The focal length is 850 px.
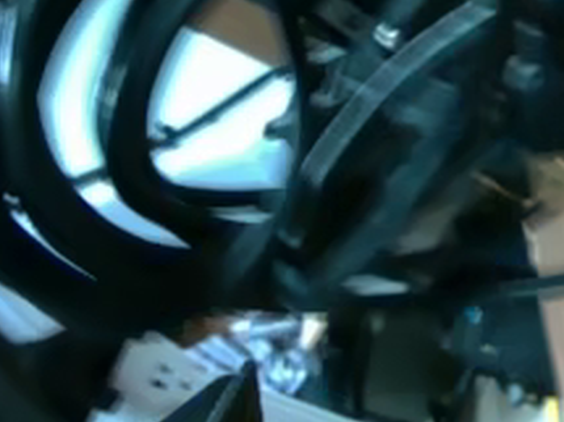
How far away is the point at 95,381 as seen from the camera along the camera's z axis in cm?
47.4

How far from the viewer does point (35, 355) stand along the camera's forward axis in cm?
45.7

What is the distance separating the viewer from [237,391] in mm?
92

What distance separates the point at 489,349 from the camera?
249.7cm

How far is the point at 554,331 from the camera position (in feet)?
2.629

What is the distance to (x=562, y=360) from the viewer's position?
76.9 centimetres
